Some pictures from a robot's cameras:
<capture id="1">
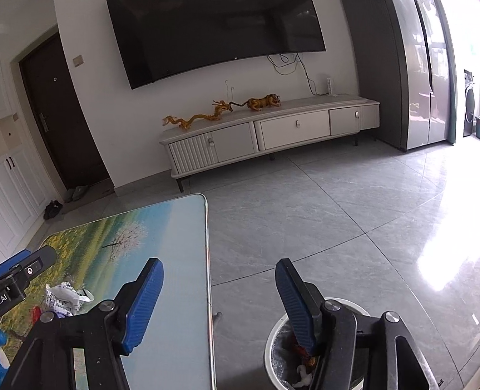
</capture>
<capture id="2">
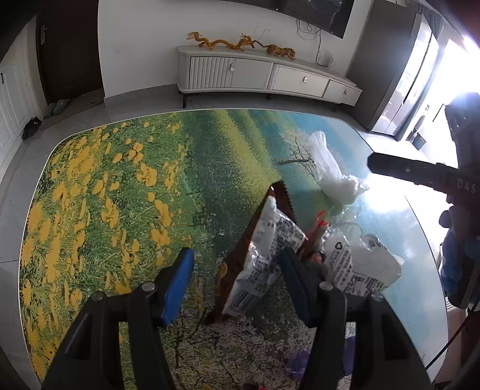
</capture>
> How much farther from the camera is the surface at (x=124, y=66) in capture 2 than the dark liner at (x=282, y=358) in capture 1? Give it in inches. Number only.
18.6
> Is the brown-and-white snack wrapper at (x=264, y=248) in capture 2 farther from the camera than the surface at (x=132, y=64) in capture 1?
No
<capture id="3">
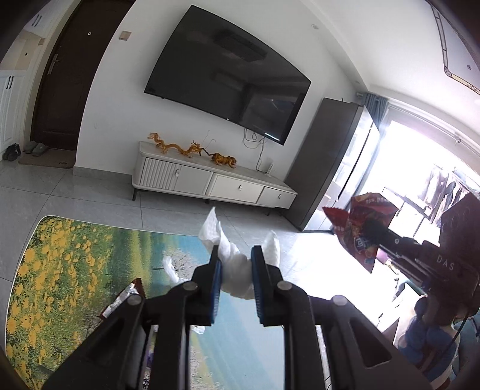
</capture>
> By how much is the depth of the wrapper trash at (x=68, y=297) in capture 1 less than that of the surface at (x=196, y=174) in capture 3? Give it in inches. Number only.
47.5
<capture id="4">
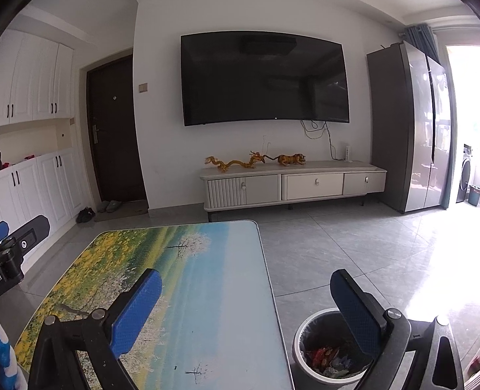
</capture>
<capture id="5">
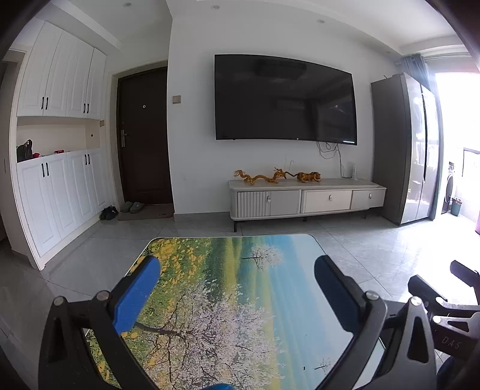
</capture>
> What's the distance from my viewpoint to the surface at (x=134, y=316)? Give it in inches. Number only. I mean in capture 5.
2.7
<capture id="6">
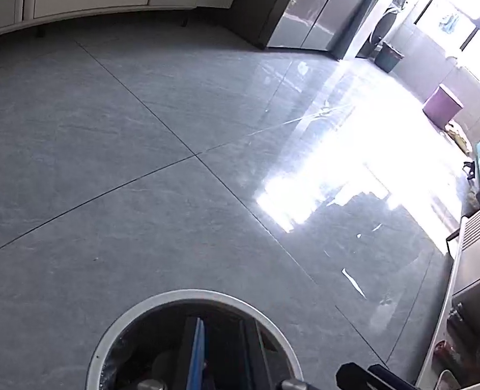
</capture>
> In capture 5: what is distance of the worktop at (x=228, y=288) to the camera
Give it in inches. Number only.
15.7
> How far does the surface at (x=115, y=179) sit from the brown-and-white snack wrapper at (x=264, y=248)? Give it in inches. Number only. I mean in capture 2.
6.4
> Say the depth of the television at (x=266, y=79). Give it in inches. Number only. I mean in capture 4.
61.7
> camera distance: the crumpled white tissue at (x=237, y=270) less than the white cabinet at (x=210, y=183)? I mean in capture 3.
Yes
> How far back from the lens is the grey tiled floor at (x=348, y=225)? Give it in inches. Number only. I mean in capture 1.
38.2
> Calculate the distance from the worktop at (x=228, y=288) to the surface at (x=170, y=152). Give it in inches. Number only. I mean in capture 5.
63.2
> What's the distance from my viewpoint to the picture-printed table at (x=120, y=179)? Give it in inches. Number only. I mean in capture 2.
6.4
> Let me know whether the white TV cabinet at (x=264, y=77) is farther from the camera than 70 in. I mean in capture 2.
No
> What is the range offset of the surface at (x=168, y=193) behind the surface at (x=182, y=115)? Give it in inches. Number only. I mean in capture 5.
31.2
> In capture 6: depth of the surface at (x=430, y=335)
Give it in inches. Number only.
32.9
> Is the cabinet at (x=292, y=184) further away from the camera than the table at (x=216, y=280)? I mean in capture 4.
Yes
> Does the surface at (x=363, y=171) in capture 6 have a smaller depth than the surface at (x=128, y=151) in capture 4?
Yes
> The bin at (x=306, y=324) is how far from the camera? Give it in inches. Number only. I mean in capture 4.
17.6
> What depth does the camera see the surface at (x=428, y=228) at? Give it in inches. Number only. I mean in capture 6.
49.2
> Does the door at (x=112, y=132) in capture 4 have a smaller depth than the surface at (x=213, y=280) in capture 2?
No
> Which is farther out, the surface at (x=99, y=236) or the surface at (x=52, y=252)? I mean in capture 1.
surface at (x=99, y=236)
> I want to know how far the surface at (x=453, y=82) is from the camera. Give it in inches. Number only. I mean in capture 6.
113.3
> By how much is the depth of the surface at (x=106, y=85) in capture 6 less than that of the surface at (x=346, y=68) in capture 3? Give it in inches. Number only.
31.1
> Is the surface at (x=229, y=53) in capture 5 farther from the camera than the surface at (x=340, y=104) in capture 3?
No
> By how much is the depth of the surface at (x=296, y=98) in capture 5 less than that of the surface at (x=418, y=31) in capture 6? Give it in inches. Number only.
53.6
